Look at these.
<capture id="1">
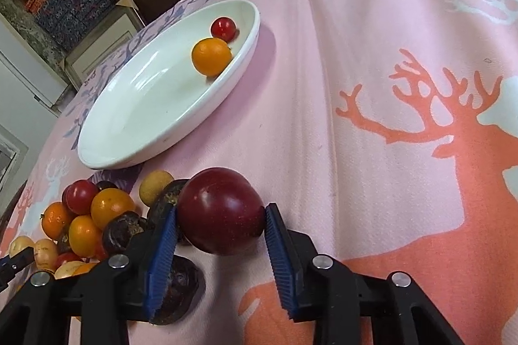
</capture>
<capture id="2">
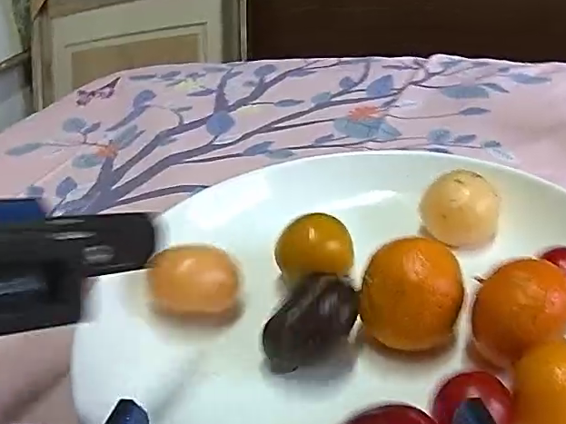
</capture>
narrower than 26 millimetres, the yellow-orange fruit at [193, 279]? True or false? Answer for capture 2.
false
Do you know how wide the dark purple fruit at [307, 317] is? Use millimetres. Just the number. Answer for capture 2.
34
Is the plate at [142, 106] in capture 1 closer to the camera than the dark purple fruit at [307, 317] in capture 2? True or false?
false
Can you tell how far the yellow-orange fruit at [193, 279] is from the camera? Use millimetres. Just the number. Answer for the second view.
244
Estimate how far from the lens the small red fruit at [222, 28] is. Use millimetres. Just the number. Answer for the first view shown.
277
